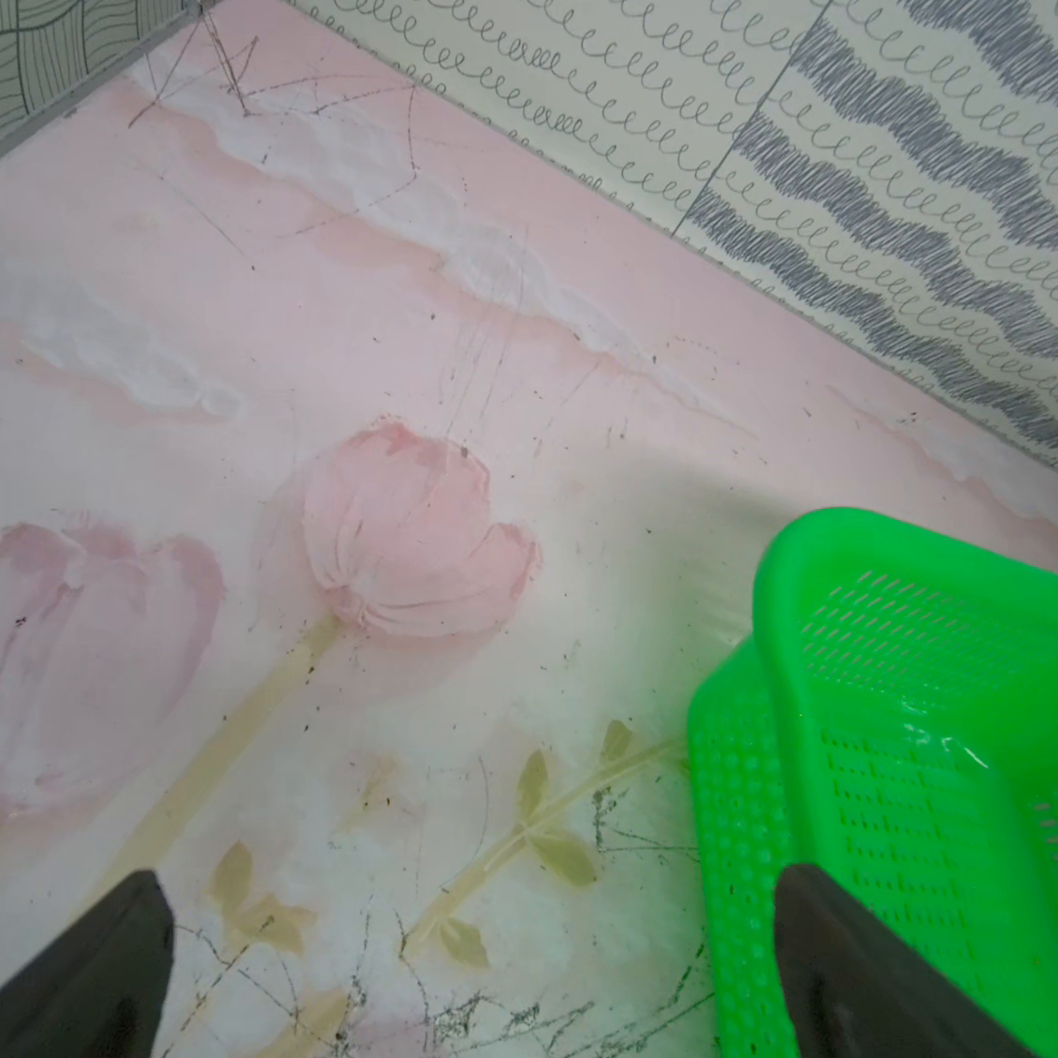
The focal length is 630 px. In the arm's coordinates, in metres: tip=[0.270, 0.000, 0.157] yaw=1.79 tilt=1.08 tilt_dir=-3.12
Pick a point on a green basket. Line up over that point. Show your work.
Green basket: pixel (962, 734)
Where the gripper would land: (329, 947)
Gap right in the picture ≈ 0.328 m
Gap up in the picture ≈ 0.095 m
Picture right, in the arm's axes = (cos(yaw), sin(yaw)) = (cos(1.79), sin(1.79)) = (-0.217, 0.976)
Picture up, in the arm's axes = (-sin(yaw), cos(yaw)) = (-0.976, -0.217)
Move = gap right × picture right + gap up × picture up = 0.328 × (-0.217, 0.976) + 0.095 × (-0.976, -0.217) = (-0.164, 0.300) m
Target = tip + move = (0.270, 0.000) + (-0.164, 0.300) = (0.106, 0.300) m
Distance to move = √((-0.164)² + 0.300²) = 0.342 m
Lined up already (within 0.02 m)? 0.342 ≥ 0.02, so no
